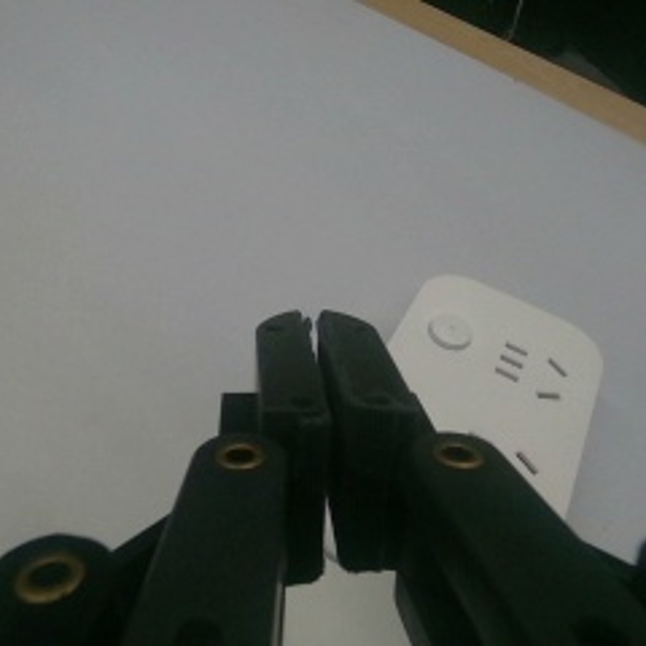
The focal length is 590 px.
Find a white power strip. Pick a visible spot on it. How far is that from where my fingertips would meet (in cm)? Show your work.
Where the fingertips would meet: pixel (293, 356), depth ≈ 11.2 cm
White power strip: pixel (499, 364), depth ≈ 19.9 cm
Ahead = object depth - fingertip depth = 19.9 - 11.2 = 8.7 cm
Right of the fingertips ≈ 7.7 cm
Down from the fingertips ≈ 0.8 cm
Straight-line distance = √(ahead² + right² + down²) = √(8.7² + 7.7² + 0.8²) = 11.6 cm
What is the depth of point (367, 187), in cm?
31.1
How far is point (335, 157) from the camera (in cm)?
32.7
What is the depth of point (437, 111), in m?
0.372
